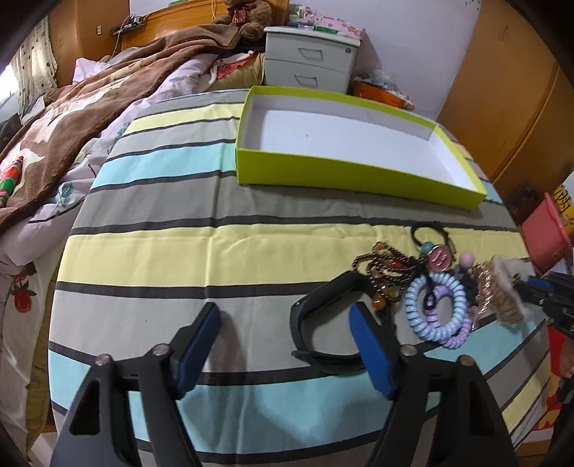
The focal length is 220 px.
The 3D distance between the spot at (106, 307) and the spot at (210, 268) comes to 84 mm.
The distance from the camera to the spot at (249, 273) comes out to 135 mm.
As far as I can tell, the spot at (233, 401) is 97 mm from the camera.
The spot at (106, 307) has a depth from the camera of 111 mm.
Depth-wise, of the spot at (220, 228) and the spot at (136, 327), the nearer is the spot at (136, 327).
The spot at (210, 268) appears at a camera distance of 134 mm.
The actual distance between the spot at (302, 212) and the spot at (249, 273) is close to 62 mm.
